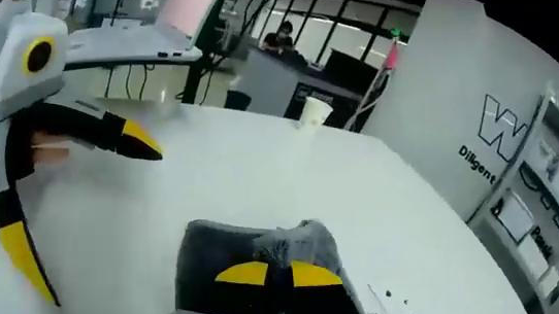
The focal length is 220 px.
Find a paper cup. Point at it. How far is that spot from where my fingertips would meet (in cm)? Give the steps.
Where the fingertips would meet: pixel (289, 252), depth ~ 12.8 cm
Paper cup: pixel (316, 111), depth ~ 53.9 cm
Forward = object depth - fingertip depth = 53.9 - 12.8 = 41.1 cm
Right of the fingertips ~ 10.4 cm
Down from the fingertips ~ -18.8 cm
Total distance = sqrt(forward**2 + right**2 + down**2) = sqrt(41.1**2 + 10.4**2 + (-18.8)**2) = 46.4 cm
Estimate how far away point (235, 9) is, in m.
5.138
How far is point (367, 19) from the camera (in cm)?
303.4
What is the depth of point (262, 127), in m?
0.501
